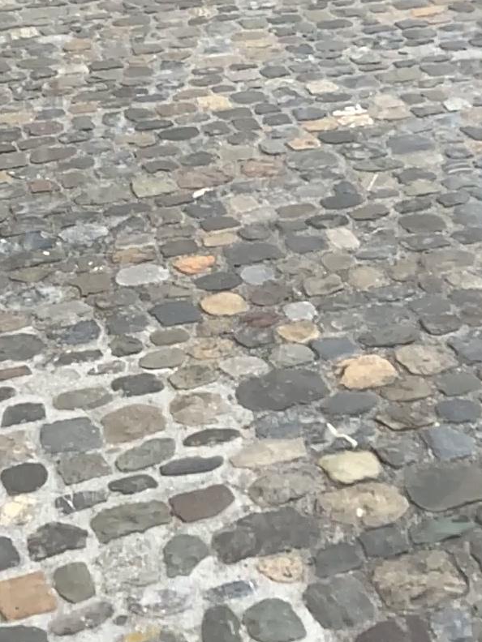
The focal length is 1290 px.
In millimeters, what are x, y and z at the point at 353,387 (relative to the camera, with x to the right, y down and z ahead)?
(213, 124, 2478)

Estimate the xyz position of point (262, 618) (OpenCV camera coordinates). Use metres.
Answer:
(0.03, 0.44, 2.00)

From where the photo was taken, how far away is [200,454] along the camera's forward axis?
231 cm

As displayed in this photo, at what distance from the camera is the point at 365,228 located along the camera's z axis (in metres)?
2.96

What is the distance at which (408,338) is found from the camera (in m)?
2.61

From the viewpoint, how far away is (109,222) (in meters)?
2.98

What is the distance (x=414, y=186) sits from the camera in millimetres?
3137

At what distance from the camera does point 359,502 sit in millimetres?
2213

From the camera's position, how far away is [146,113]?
11.4 ft

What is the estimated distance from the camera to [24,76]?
369 centimetres

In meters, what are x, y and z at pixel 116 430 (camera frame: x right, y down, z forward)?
(-0.23, 0.20, 2.37)

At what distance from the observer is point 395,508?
220 centimetres
